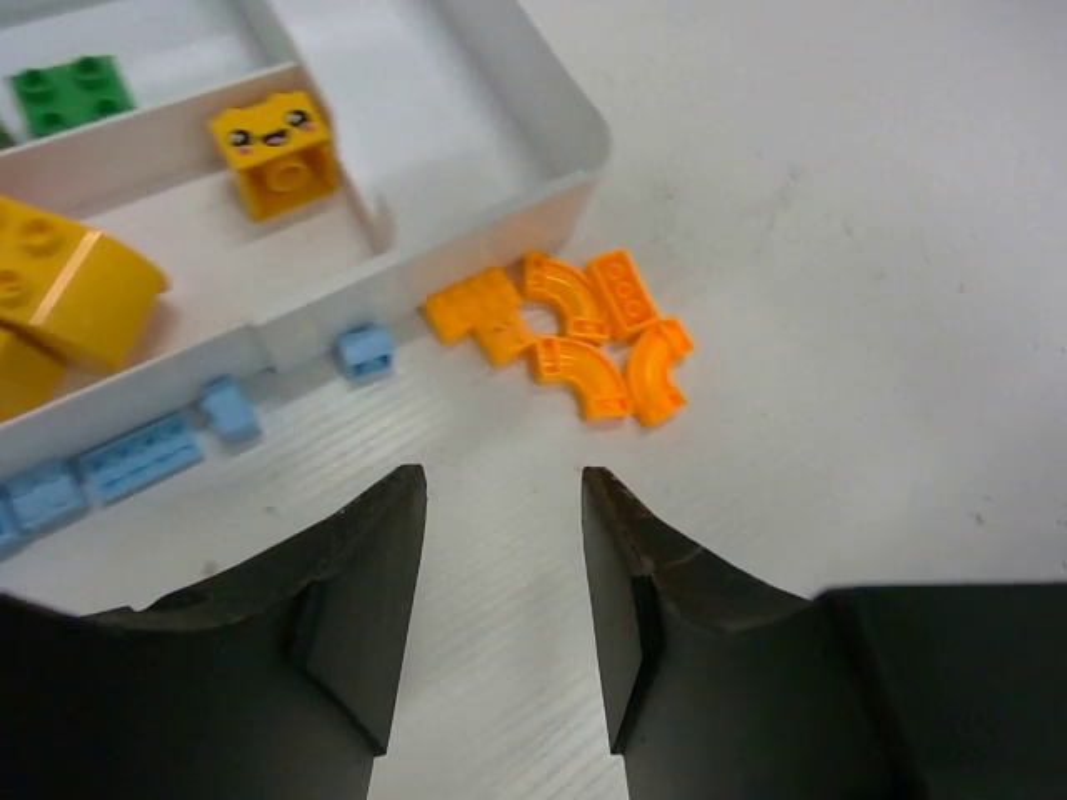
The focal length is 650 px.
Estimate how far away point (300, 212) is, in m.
0.232
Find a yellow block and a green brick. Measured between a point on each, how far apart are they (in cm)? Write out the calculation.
Yellow block: pixel (275, 142), depth ≈ 20.1 cm
Green brick: pixel (79, 92), depth ≈ 20.5 cm
Difference in the image plane ≈ 6.7 cm
Depth difference = 20.5 - 20.1 = 0.4 cm
Straight-line distance = √(difference in the image plane² + depth difference²) = √(6.7² + 0.4²) = 6.7 cm
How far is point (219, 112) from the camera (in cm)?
21.0
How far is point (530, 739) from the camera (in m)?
0.206
